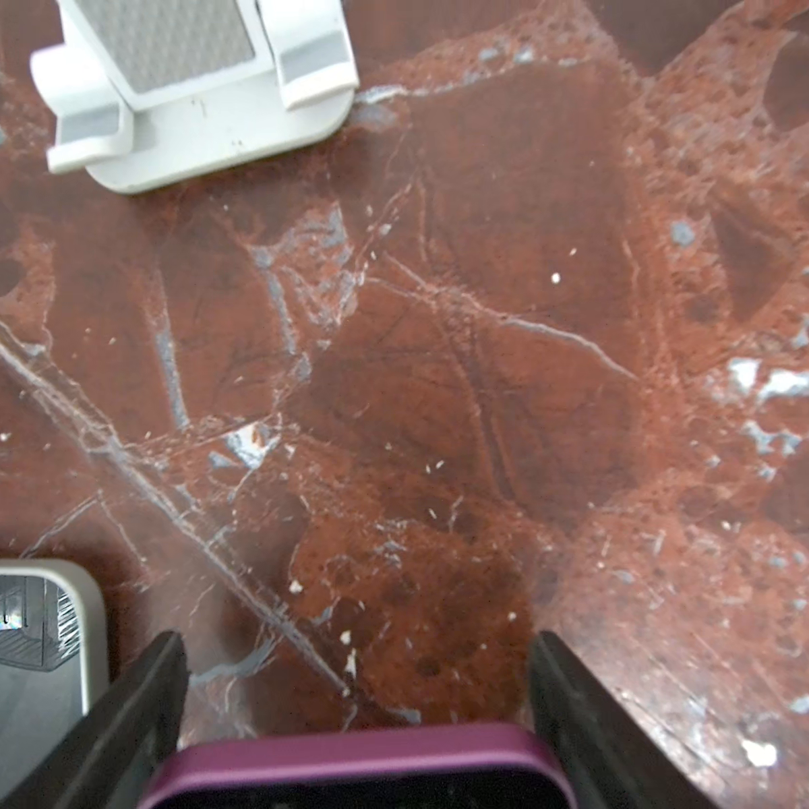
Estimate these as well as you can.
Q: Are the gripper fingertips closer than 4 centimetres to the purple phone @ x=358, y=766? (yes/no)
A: yes
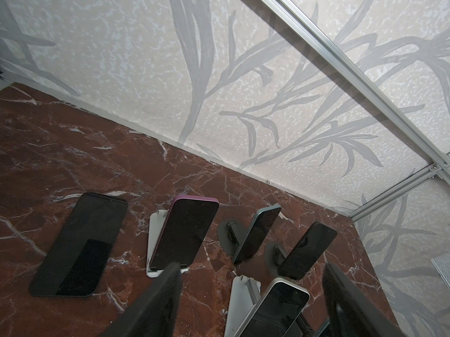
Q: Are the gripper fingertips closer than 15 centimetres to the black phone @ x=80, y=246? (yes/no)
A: no
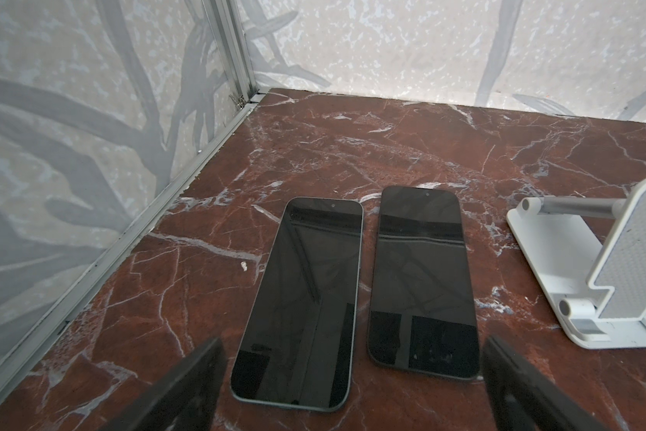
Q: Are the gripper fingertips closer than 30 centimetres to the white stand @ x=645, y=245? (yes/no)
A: yes
